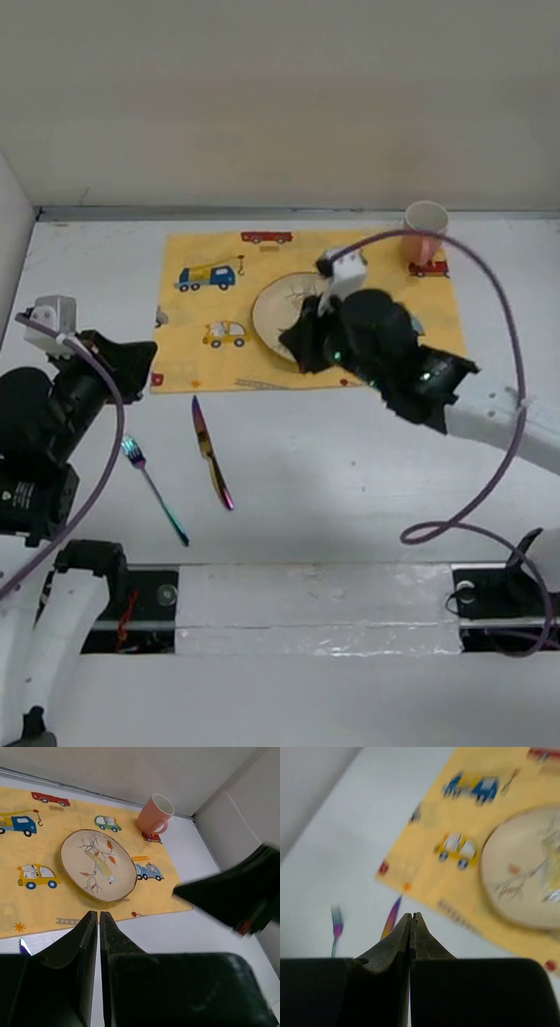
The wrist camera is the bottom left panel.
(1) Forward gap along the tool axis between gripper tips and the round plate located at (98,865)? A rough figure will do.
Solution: 0.31 meters
